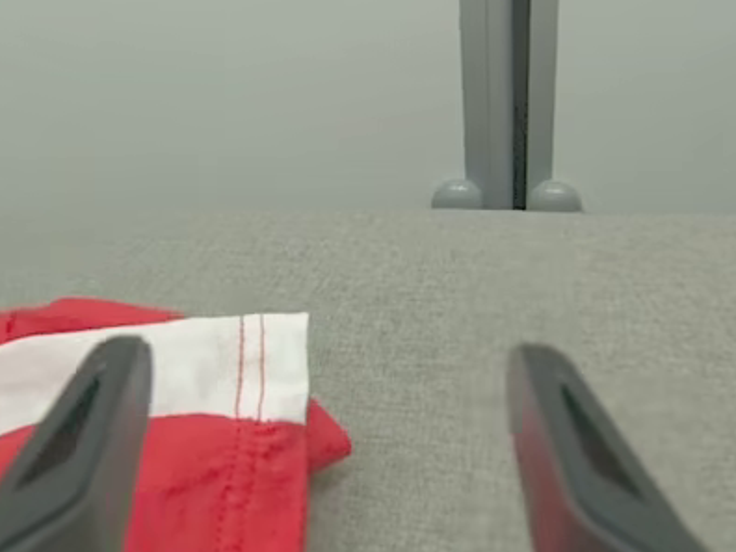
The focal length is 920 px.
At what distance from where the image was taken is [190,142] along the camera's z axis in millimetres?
730

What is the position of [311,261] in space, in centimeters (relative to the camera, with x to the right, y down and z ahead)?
(-2.3, -0.6, 35.8)

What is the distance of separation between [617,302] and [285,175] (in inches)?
17.67

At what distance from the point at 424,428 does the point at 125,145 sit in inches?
22.01

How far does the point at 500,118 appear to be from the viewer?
0.669m

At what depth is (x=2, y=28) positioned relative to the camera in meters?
0.718

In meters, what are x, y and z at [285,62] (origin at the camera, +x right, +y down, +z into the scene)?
(-0.063, -0.159, 0.679)

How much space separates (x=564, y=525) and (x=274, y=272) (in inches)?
10.77

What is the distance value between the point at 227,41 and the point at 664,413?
514 millimetres

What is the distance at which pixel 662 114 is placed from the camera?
637 millimetres

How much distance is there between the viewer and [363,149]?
2.295 feet

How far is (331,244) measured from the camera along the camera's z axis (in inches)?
14.59

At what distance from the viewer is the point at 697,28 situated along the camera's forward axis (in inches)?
23.78

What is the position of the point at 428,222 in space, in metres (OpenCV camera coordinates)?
(0.025, -0.023, 0.390)

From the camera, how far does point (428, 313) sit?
31.0cm

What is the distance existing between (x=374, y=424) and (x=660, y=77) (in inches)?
17.87

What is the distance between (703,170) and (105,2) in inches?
17.96

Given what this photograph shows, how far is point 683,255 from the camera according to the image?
1.131ft
